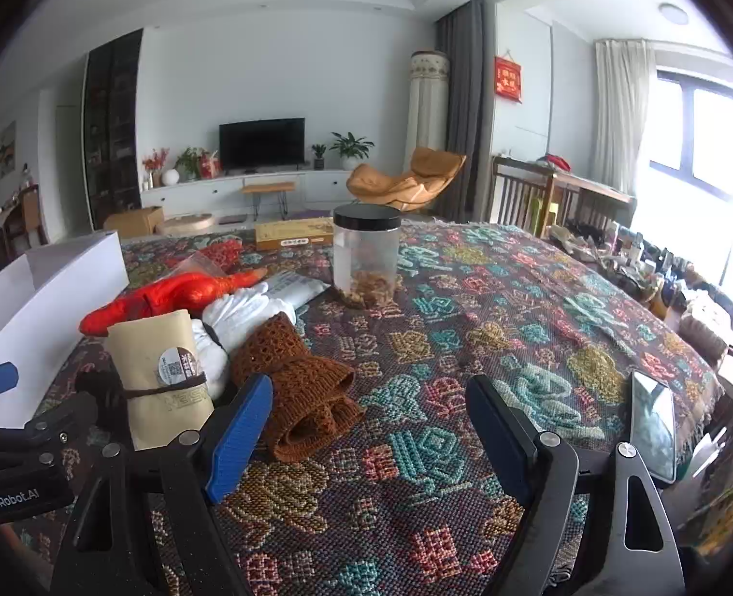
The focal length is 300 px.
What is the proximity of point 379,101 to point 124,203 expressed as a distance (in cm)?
294.7

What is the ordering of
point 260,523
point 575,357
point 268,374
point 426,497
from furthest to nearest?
point 575,357 → point 268,374 → point 426,497 → point 260,523

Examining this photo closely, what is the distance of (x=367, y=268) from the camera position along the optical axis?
1.182 ft

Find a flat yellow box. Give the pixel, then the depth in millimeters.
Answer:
[293,233], 570 millimeters

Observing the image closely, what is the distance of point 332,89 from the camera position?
8.030ft

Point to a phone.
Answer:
[651, 421]

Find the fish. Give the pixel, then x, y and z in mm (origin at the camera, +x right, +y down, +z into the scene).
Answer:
(171,291), at (-194, -6, 251)

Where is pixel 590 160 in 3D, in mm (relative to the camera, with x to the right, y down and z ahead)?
(2578, -1583, 2437)

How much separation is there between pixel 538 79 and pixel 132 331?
330.7 cm

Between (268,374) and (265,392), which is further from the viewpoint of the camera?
(268,374)

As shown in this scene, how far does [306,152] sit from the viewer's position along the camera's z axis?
2719mm

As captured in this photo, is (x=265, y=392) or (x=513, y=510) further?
(x=513, y=510)

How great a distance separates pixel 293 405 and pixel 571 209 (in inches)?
139.68

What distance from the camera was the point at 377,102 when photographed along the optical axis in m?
2.590

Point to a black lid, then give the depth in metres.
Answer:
[367, 216], 0.335 metres

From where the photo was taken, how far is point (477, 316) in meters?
0.371

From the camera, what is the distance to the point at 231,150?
8.200 ft

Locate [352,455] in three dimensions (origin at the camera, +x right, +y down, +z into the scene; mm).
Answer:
(-10, 118, 202)

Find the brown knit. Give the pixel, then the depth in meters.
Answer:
(302, 387), 0.196 meters

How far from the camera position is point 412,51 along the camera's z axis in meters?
2.336

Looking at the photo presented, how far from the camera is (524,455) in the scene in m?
0.064

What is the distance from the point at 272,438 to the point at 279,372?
0.052 m
